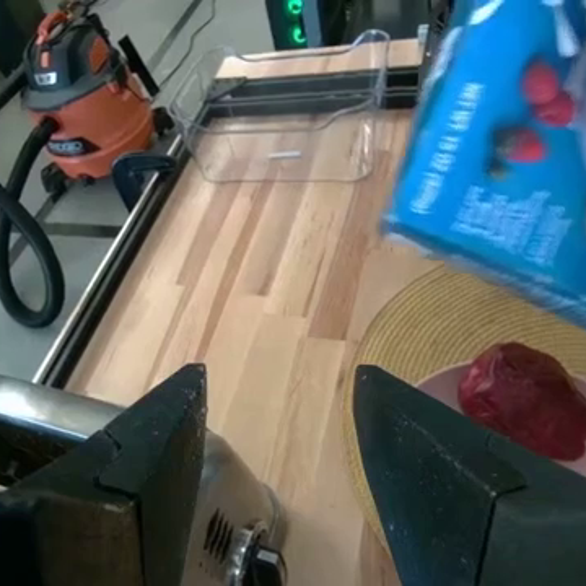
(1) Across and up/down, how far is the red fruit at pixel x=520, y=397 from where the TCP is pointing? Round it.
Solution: Adjust 18 centimeters right and 13 centimeters down.
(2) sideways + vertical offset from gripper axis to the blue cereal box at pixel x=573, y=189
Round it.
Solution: 16 centimeters right and 2 centimeters up, then it's aligned.
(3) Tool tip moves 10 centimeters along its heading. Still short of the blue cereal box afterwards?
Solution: yes
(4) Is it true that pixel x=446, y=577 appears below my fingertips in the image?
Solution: Yes.
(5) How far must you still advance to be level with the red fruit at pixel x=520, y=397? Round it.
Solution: Roughly 21 centimeters.
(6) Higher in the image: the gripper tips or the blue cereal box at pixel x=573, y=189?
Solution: In the image, the blue cereal box at pixel x=573, y=189 appears higher than the gripper tips.
